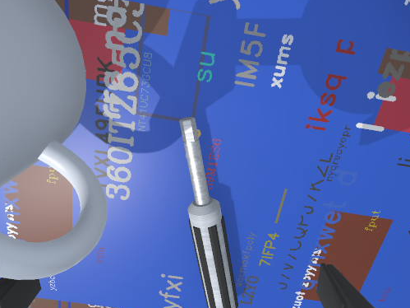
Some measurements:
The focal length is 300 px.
How much deeper does the point at x=103, y=306 sit in the image than the screwdriver @ x=209, y=233?
(A) 39mm (B) 23mm
A
If I'm looking through this camera, how far away is the point at x=294, y=5?
(A) 14mm (B) 29mm (C) 122mm (D) 60mm
C
Please tell me the depth of the point at x=408, y=23 as seen from the camera.
(A) 85mm (B) 124mm
B
What's the depth to the point at x=247, y=236?
(A) 161mm (B) 80mm (C) 325mm
A
Which sits in front relative to the camera, the point at x=165, y=179 or the point at x=268, y=292?
(A) the point at x=268, y=292 (B) the point at x=165, y=179
B
Depth reading at the point at x=200, y=283?
(A) 246mm (B) 173mm
B
